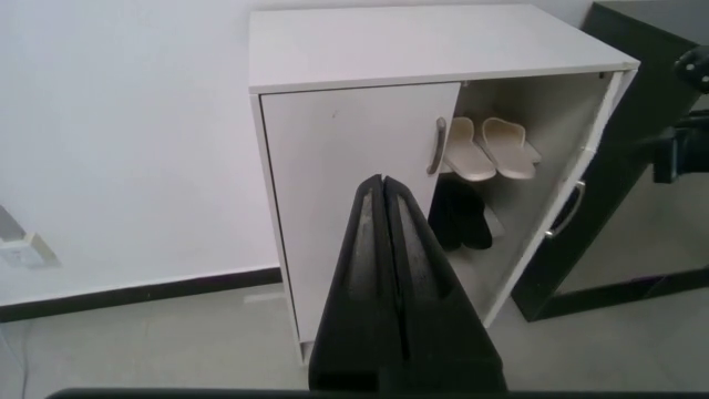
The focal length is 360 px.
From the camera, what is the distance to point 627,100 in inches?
31.14

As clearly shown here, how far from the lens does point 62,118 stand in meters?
0.705

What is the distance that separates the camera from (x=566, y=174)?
0.721 m

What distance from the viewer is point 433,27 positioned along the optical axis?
627mm

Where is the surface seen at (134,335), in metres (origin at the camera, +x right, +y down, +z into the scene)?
(-0.666, 0.397, 1.074)

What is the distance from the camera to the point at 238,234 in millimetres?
1044

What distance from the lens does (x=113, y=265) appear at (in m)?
1.027

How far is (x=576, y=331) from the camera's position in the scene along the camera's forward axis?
1200 mm

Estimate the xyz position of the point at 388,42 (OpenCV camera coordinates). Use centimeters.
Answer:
(5.2, -25.2, 56.5)

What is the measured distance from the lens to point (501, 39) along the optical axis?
60.5 centimetres

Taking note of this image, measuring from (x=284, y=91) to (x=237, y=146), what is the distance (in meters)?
0.425

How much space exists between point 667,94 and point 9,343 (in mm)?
1778

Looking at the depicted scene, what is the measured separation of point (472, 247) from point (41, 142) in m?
0.967

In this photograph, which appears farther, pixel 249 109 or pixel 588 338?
pixel 588 338

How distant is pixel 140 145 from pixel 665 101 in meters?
1.102

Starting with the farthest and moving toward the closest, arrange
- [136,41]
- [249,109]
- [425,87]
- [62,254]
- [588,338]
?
1. [588,338]
2. [62,254]
3. [249,109]
4. [136,41]
5. [425,87]

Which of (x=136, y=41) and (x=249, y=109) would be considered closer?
(x=136, y=41)

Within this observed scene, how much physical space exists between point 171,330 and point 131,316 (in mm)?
143

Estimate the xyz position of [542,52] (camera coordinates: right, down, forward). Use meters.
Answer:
(0.298, -0.240, 0.571)

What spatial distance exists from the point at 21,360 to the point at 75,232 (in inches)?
17.60

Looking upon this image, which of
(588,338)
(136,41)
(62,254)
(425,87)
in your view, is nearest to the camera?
(425,87)

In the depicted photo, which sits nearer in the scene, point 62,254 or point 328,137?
point 328,137

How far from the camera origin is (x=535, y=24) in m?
0.675
